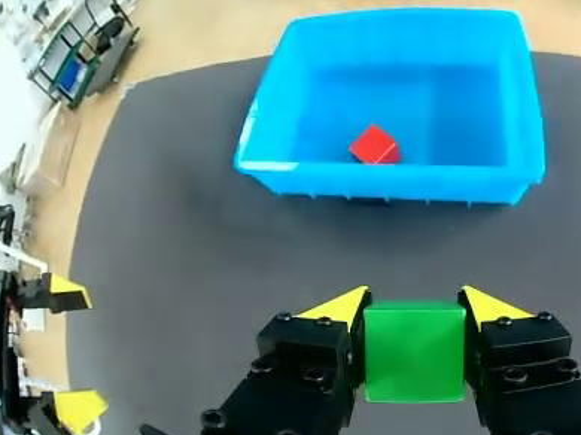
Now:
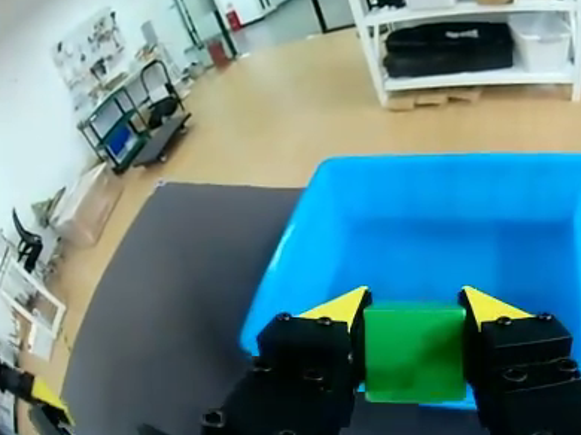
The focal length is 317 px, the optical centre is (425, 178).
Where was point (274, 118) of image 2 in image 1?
[223, 15]
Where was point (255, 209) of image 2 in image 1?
[228, 82]
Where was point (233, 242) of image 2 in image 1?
[210, 113]
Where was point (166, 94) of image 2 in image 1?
[112, 15]
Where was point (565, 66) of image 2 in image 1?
out of view
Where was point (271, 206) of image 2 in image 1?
[242, 75]
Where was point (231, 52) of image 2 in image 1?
out of view
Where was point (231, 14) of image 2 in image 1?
out of view
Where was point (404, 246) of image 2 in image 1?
[361, 89]
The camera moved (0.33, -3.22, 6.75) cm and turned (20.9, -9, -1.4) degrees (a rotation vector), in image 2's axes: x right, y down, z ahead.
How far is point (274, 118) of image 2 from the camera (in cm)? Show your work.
In image 1: (223, 15)
Lens distortion: too large to triangulate
Depth by eye ~ 201.4 cm
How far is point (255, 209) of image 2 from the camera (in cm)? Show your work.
In image 1: (228, 82)
Lens distortion: too large to triangulate
Depth by eye ~ 34.5 cm
